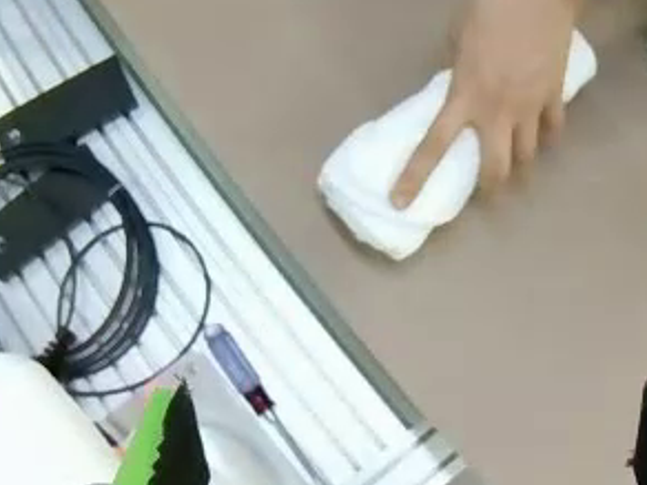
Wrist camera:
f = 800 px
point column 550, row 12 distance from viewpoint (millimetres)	473
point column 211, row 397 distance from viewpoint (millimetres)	727
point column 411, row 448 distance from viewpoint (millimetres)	708
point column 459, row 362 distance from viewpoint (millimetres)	569
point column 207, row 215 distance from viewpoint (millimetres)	742
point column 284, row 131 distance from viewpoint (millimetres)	599
